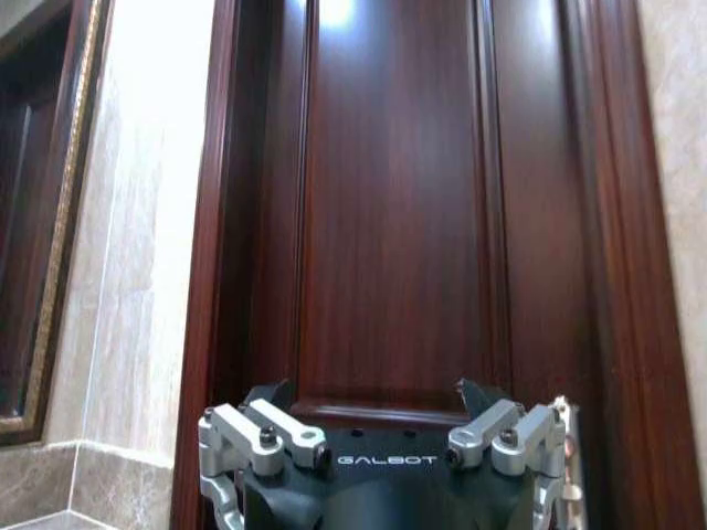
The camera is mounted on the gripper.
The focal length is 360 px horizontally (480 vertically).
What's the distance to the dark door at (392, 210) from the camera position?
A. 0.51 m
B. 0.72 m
B.
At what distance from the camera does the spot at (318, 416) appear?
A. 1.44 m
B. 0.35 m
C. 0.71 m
C.
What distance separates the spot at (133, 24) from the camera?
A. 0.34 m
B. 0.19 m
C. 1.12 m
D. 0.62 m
C.
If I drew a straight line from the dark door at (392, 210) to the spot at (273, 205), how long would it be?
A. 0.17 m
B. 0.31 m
B.
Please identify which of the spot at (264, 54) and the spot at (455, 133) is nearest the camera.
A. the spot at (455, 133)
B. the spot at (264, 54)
A.
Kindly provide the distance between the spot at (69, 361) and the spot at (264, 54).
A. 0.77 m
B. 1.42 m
A.
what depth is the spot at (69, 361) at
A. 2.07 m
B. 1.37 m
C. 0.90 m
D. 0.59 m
C.
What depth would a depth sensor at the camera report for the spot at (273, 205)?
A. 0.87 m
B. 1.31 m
A.
